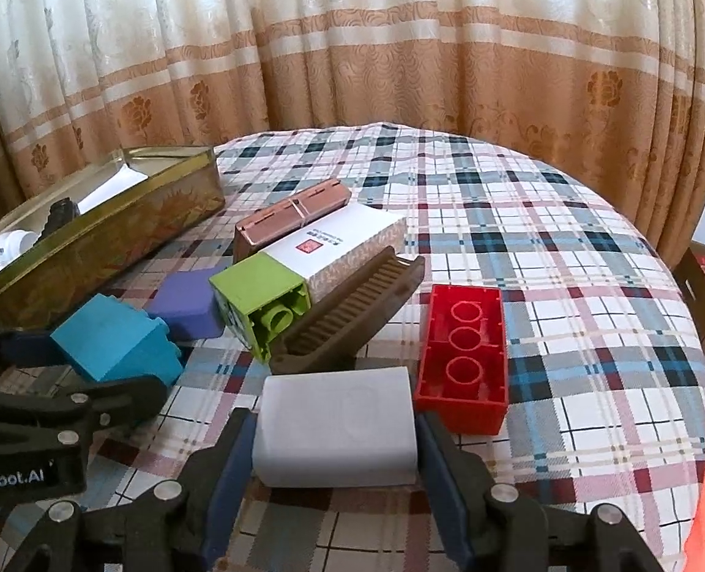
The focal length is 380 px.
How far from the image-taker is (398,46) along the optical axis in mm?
513

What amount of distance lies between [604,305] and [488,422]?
0.339 feet

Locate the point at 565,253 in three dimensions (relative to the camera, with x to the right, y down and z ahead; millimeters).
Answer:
(130, -23, 204)

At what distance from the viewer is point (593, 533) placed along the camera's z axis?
5.3 centimetres

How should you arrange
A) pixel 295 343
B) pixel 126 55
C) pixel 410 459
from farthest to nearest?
pixel 126 55 → pixel 295 343 → pixel 410 459

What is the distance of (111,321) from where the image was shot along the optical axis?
14.9 centimetres

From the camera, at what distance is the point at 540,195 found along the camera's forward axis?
0.266 meters

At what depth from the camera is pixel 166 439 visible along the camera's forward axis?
13.1 centimetres

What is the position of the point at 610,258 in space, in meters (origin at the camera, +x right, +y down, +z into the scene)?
(0.160, -0.021, 0.194)

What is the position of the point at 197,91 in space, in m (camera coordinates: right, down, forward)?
(-0.287, -0.380, 0.605)

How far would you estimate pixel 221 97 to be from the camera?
0.646 m

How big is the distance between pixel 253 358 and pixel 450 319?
89 mm

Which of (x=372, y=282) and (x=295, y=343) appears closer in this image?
(x=295, y=343)

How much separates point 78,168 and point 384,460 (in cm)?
110.7

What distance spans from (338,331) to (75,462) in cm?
11.3

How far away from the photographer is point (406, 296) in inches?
7.29

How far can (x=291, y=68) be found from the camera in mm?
578

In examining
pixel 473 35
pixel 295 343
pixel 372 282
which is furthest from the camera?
pixel 473 35

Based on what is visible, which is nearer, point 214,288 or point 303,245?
point 214,288

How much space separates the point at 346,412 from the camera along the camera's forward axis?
0.114 m

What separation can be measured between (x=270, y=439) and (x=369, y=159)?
31.7 centimetres

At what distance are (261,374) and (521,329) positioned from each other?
120mm

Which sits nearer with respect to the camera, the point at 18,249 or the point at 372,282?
the point at 372,282
